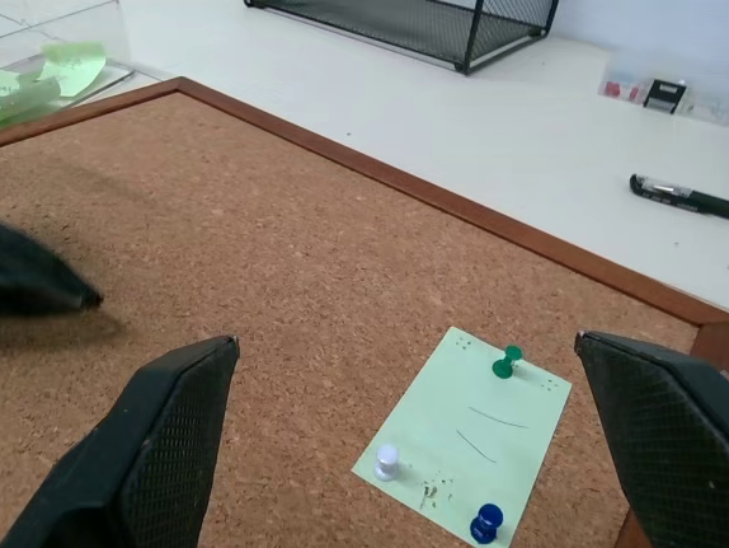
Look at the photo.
From the corkboard at 210,228 to the pale green note at 470,431 it is 155 mm.
A gripper closing on the pale green note at 470,431 needs an opening of about 50 mm.
Between the corkboard and the pale green note at 470,431, the one that lies farther from the camera is the corkboard.
